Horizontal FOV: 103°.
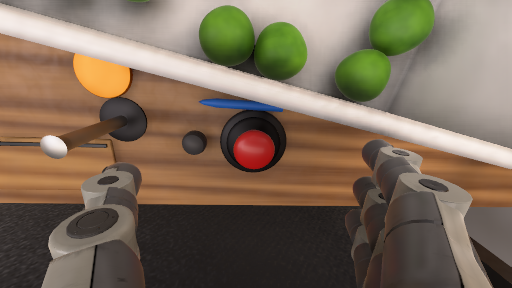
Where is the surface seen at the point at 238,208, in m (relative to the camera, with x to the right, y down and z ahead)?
(-0.097, 0.359, 1.142)

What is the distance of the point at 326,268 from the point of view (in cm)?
80.9

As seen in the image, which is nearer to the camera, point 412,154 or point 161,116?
point 412,154

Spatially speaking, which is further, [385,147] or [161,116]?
[161,116]

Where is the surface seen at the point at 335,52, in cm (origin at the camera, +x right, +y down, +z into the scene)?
(14.4, -16.6, 37.2)

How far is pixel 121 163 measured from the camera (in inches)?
5.74

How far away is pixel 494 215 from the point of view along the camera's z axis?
797 millimetres

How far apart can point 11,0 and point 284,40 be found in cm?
44.1

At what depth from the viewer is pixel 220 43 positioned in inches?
11.54

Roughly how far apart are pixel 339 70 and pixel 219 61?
198 millimetres

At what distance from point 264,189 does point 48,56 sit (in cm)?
48.4

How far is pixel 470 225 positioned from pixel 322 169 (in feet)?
3.032

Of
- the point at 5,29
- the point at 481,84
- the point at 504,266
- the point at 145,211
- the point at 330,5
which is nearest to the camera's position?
the point at 5,29

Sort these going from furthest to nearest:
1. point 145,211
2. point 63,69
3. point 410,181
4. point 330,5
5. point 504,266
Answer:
point 145,211 → point 504,266 → point 63,69 → point 330,5 → point 410,181

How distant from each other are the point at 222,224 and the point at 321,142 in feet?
2.519

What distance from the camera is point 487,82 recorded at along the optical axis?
25.2 centimetres

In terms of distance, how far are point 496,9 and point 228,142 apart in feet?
1.407

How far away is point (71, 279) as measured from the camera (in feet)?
0.210

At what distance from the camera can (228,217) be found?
1.069m

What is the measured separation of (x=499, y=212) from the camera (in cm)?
78.2

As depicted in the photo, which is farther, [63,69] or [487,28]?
[63,69]

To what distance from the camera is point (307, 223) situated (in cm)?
104.8

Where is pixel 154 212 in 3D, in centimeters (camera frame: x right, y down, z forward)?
(-53.7, 36.2, 108.4)
